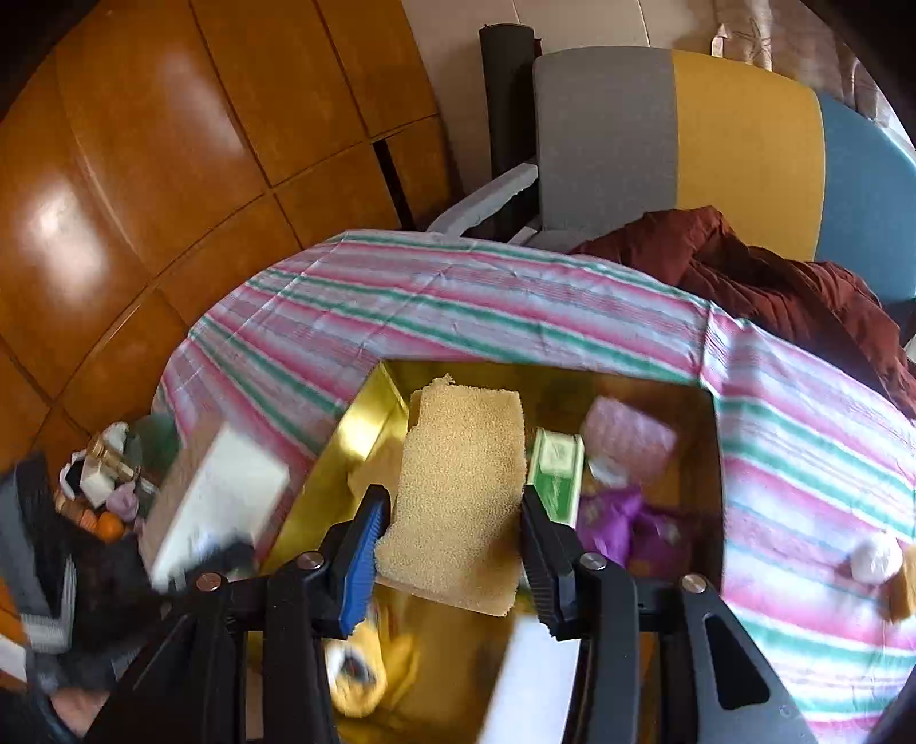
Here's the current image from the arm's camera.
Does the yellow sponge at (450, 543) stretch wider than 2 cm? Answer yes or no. Yes
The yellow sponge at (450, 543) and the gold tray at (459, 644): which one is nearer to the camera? yellow sponge
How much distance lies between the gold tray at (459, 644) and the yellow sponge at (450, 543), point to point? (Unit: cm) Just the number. 15.0
